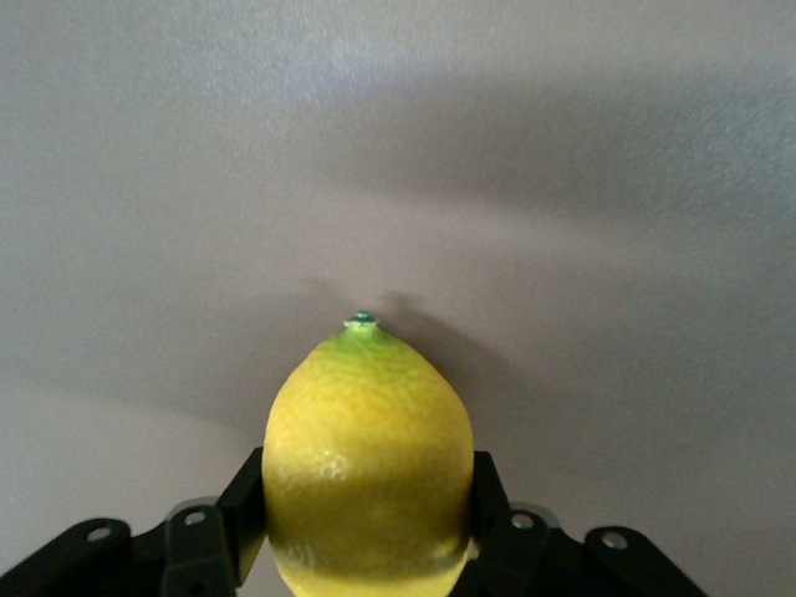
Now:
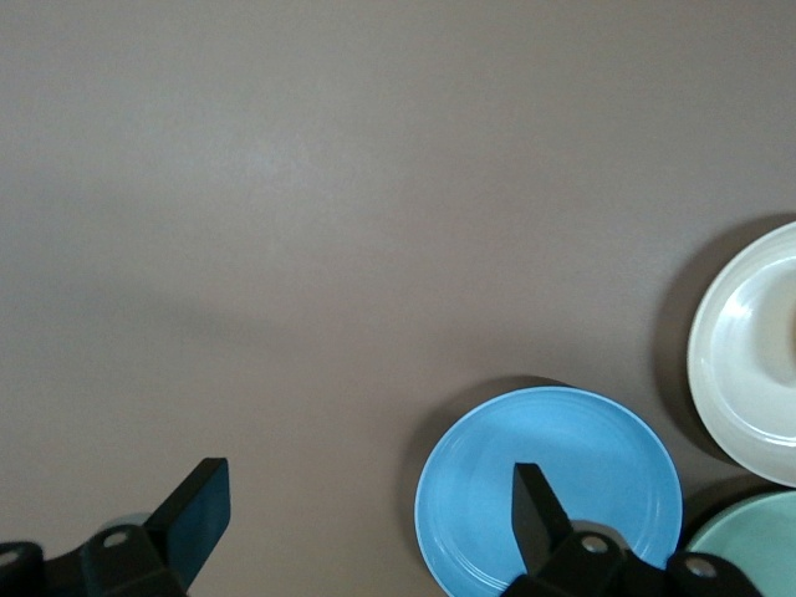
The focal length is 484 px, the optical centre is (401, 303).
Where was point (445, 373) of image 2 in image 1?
out of view
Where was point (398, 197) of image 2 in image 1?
[562, 314]
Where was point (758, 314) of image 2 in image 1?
out of view
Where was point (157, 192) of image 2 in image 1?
[53, 335]
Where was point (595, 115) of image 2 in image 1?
out of view
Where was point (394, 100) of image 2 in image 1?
[549, 73]
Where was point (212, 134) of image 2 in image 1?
[118, 213]
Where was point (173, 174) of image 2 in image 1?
[71, 301]
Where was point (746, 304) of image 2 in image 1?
out of view
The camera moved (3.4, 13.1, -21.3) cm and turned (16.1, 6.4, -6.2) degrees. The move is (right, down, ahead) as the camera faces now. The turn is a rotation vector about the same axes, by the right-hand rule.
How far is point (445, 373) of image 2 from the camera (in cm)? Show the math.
Same point in image 1: out of view, so can't triangulate
Depth ≈ 37.6 cm
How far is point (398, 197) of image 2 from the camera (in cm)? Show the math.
Same point in image 1: (562, 314)
Lens distortion: small
Without the rotation = (562, 314) rotated by (-16.1, -6.4, 6.2) degrees = (501, 467)
Parallax in y = 467 - 197 = 270 px
Pixels from centre = 467 - 303 = 164 px
Depth = (focal length * move down - pixels from centre * move ahead) / parallax = (484 * 13.1 - 164 * (-21.3)) / 270 = (6340.4 - (-3493.2)) / 270 = 9833.6 / 270 = 36.4 cm
